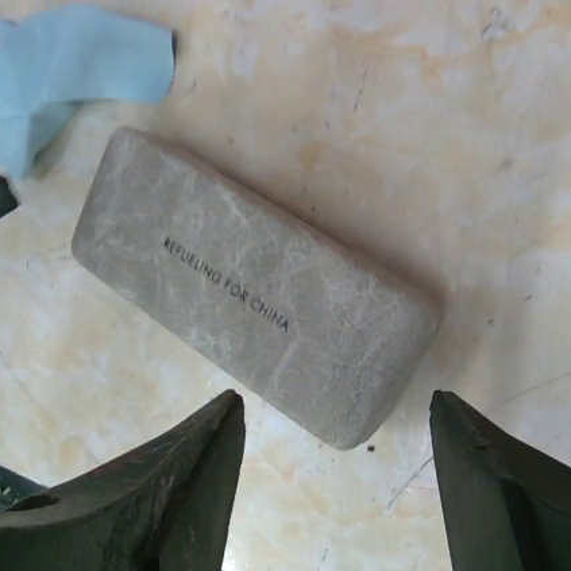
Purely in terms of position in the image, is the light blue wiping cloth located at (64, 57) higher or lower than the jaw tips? higher
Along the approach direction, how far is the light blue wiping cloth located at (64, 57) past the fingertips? 17.4 cm
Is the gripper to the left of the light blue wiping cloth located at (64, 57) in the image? no
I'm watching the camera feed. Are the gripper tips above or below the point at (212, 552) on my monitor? above
